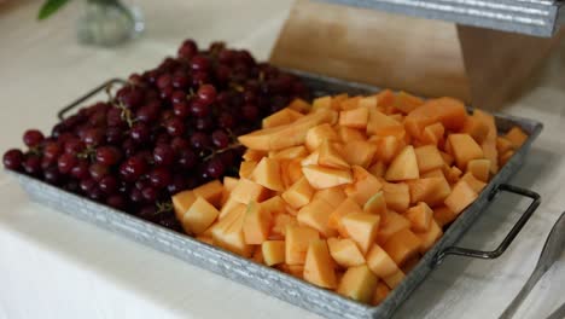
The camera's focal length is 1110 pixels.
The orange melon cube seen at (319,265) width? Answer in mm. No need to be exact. 23 mm.
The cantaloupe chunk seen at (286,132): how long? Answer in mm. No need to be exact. 90 mm.
